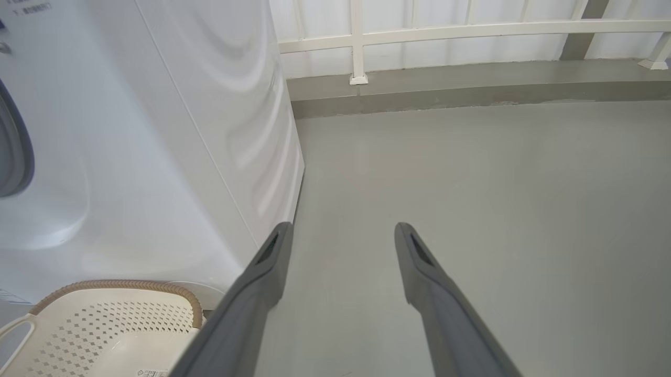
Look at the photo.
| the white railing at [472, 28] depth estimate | 95.1 cm |
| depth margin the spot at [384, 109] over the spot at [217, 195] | 71.5 cm |
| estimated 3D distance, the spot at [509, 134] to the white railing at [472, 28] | 45.8 cm |
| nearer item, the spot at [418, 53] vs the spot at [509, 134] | The spot at [509, 134] |
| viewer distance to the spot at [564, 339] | 40.5 cm |
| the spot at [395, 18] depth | 99.4 cm |
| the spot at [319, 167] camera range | 81.4 cm |
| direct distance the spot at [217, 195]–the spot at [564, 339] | 57.4 cm |
